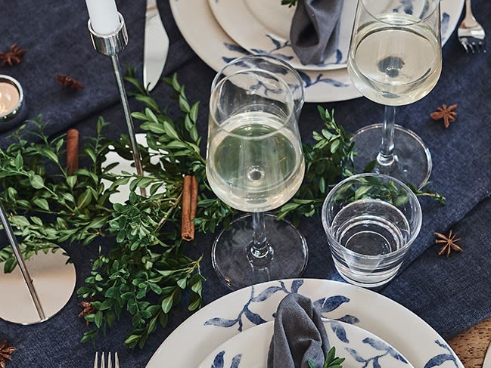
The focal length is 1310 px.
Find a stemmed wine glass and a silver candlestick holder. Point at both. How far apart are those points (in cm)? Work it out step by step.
Stemmed wine glass: pixel (255, 168), depth ≈ 96.4 cm
Silver candlestick holder: pixel (113, 51), depth ≈ 96.8 cm
Gap in the image plane ≈ 13.6 cm
Depth gap = 96.8 − 96.4 = 0.4 cm
Total distance = √(gap in the image plane² + depth gap²) = √(13.6² + 0.4²) = 13.6 cm
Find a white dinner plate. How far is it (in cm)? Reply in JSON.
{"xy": [254, 313], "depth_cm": 103.0}
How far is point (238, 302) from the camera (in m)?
1.033
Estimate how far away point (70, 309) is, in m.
1.066
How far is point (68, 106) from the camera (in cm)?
116.5
